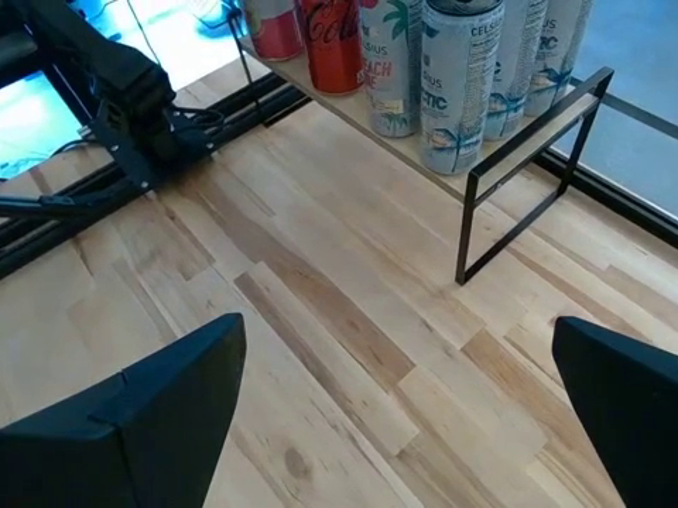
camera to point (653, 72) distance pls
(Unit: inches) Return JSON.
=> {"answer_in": 77.0}
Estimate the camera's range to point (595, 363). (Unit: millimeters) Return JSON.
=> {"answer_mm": 88}
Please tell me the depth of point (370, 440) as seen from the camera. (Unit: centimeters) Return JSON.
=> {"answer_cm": 44.2}
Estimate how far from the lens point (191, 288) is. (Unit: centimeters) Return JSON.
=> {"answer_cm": 57.3}
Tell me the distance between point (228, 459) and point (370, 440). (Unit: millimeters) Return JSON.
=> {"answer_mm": 140}
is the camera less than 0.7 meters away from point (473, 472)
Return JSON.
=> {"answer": true}
